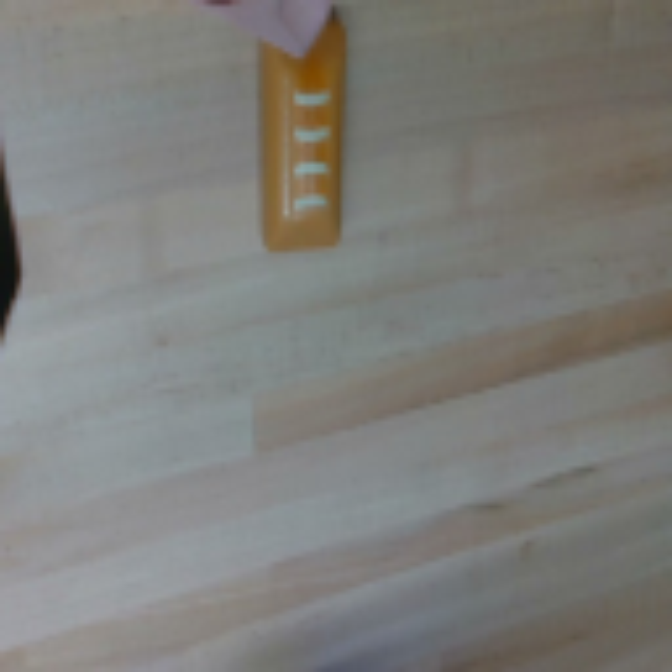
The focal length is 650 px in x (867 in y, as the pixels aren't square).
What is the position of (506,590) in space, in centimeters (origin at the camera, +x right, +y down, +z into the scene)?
(14.4, 16.3, 55.4)

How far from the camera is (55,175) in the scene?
0.37 metres

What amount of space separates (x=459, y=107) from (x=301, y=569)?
273mm

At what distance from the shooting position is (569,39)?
431 millimetres

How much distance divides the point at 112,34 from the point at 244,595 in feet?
0.98

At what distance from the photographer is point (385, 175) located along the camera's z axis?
42.2cm

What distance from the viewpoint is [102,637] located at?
1.503 ft

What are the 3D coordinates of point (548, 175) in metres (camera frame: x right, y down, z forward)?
(0.147, -0.083, 0.454)

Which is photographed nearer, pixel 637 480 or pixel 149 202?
pixel 149 202

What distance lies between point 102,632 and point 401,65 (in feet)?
1.15

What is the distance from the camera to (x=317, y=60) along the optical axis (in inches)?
14.63

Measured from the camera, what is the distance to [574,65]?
0.44 metres

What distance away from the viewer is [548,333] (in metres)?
0.49

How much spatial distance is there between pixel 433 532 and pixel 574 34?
290mm

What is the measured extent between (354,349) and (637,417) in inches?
10.15

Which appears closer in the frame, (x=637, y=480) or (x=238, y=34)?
(x=238, y=34)

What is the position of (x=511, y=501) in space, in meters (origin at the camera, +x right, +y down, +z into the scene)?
(0.142, 0.101, 0.528)

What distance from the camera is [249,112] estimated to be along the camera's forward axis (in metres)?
0.39

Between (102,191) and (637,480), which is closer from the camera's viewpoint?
(102,191)

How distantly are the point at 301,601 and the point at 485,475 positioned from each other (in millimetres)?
161

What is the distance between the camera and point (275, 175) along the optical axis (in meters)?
0.39
